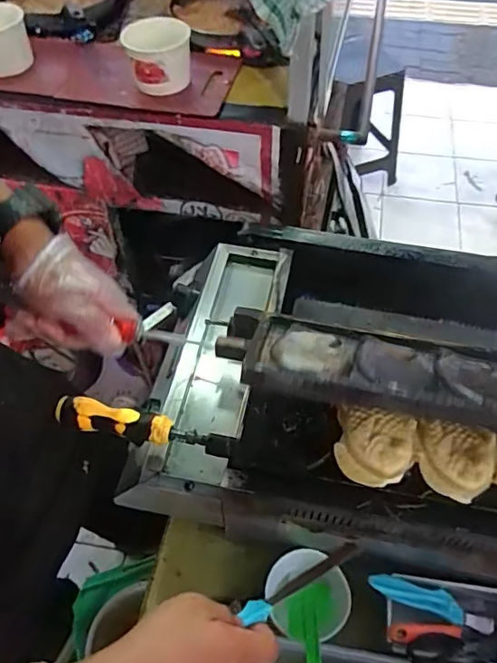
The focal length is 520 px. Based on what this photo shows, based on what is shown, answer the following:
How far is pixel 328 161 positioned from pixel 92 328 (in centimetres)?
84.5

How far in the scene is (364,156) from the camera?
216.3cm

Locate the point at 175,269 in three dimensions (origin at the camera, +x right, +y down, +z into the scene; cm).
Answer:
(-17.0, -14.8, 124.7)

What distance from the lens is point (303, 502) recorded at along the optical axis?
0.494 m

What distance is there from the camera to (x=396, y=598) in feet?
1.831

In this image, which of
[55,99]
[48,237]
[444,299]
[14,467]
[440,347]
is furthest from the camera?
[55,99]

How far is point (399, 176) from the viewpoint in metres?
2.191

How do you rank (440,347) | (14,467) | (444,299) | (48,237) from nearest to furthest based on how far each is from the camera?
1. (48,237)
2. (440,347)
3. (14,467)
4. (444,299)

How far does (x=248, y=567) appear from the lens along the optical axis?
0.640m

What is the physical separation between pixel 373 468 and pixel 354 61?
162.5 centimetres

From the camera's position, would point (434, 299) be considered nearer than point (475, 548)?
No

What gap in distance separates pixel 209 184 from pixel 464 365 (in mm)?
707

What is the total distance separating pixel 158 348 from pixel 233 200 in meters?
0.355

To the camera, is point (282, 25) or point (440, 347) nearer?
point (440, 347)

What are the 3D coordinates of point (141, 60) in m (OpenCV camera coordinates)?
(-0.164, -0.421, 0.822)

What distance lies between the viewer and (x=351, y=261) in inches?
27.21

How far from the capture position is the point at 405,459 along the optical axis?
0.490m

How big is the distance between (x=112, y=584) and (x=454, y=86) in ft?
8.736

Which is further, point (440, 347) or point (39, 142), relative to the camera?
point (39, 142)

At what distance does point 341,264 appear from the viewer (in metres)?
0.695

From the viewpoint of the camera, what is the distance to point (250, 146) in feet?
2.776

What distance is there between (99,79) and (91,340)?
617 mm

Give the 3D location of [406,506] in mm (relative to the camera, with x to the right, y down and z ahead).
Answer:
(149, 164, 487)
